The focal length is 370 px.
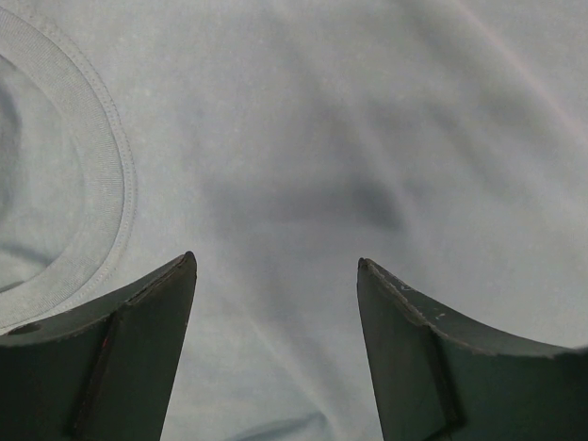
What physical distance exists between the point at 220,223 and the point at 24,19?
0.145 metres

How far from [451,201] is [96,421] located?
0.214 meters

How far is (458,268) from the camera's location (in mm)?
242

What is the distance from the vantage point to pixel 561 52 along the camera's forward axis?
0.212 metres

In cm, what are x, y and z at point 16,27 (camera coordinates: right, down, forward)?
(-14.2, -9.8, 18.5)

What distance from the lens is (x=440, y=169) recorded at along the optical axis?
224mm

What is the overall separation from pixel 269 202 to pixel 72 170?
113 millimetres

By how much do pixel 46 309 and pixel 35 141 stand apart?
0.102 m

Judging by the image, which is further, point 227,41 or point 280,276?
point 280,276

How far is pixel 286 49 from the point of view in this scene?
0.652ft

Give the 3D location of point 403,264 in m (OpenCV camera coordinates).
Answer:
(0.070, 0.028, 0.237)

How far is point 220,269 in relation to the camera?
0.228m

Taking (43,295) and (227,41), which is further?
(43,295)

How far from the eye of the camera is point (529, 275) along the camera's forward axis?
9.75 inches

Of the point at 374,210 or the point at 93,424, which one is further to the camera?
the point at 374,210

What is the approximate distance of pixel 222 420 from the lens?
0.257 meters

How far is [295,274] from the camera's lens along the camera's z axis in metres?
0.233

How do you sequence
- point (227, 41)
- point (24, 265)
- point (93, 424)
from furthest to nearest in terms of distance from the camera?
point (24, 265) > point (227, 41) > point (93, 424)

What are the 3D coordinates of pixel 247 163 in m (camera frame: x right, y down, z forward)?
(-0.027, -0.033, 0.213)

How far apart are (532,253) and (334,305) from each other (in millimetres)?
136

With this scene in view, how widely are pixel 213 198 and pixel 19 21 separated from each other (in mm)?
132

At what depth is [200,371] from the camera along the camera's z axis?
0.245 m

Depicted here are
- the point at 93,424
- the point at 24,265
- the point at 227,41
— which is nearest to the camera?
the point at 93,424
